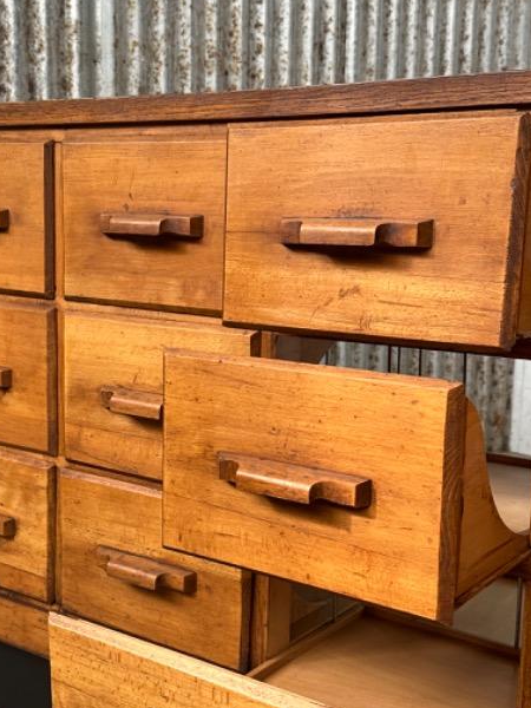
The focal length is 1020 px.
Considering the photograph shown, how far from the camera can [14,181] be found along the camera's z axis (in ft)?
5.16

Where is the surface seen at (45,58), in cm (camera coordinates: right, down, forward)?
(-56, -74, 260)

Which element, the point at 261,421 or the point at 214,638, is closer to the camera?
the point at 261,421

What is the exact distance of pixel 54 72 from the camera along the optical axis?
2625 mm

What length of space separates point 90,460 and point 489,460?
0.74 m

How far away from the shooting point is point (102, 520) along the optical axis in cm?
151

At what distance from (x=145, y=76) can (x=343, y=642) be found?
178 cm

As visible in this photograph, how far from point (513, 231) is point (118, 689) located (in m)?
0.58

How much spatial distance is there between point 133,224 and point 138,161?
0.09 metres

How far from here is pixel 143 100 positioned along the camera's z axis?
1400 millimetres

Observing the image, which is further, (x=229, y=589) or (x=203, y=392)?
(x=229, y=589)

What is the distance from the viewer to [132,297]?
4.75ft

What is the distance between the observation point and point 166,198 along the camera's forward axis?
1389mm

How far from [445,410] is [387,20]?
2.60 m

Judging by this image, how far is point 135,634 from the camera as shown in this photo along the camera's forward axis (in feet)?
4.95

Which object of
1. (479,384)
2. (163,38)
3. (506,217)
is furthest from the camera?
(479,384)

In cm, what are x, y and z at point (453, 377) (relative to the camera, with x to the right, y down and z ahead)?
(62, 8, 341)

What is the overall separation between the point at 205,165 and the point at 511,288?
0.50 m

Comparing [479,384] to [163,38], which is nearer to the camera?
[163,38]

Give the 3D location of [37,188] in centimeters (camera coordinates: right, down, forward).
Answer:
(-34, -25, 154)

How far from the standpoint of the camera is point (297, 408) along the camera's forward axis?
102 cm

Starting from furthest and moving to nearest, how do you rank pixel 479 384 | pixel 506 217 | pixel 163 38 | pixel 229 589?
1. pixel 479 384
2. pixel 163 38
3. pixel 229 589
4. pixel 506 217

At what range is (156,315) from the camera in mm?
1432
